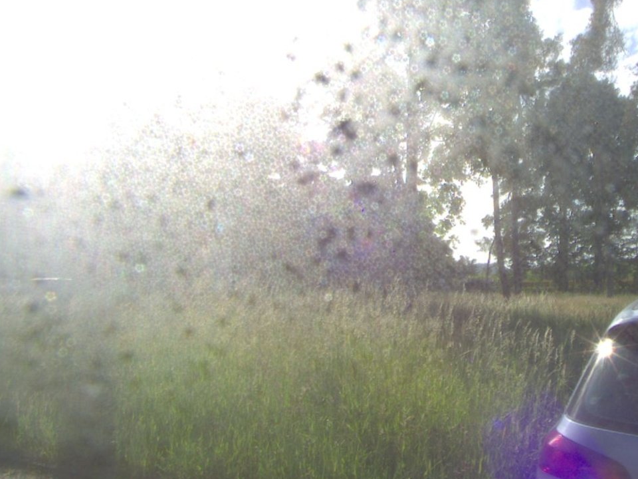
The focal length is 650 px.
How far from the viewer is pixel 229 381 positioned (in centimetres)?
524

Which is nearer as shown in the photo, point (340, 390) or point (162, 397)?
point (340, 390)

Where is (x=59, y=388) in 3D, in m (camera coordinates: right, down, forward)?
(-2.40, 1.36, 6.52)

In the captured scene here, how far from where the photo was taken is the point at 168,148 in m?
29.6

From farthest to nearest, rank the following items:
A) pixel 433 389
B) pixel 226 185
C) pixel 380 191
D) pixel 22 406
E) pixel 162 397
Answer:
pixel 226 185 → pixel 380 191 → pixel 22 406 → pixel 162 397 → pixel 433 389

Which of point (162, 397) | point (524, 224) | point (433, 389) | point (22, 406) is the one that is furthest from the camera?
point (524, 224)

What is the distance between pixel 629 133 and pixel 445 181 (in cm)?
1540

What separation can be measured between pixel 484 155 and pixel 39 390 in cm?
1573

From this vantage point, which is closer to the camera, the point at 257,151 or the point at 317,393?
the point at 317,393

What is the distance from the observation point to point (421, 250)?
23.2 m

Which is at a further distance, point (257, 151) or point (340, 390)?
point (257, 151)

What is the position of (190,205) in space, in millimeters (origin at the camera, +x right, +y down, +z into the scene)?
(-4794, -1218, 26266)

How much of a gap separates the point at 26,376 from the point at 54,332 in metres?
0.57

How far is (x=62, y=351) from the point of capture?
7062mm

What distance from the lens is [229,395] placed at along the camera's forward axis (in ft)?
16.8

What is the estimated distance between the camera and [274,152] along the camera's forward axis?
71.7 ft

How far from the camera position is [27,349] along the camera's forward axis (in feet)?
24.1

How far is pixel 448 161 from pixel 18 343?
14.6m

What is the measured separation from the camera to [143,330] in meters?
6.21

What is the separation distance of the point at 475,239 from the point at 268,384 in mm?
47626

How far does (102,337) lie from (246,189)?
18697mm

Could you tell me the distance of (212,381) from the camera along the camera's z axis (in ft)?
19.1

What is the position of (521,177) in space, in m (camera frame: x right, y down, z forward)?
(6.24, -1.87, 19.62)
